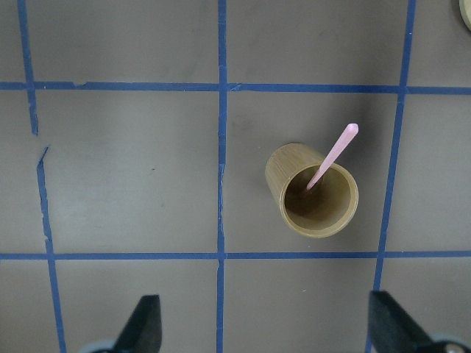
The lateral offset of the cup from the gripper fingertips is 0.082 metres to the right.
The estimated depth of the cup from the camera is 0.393 metres.
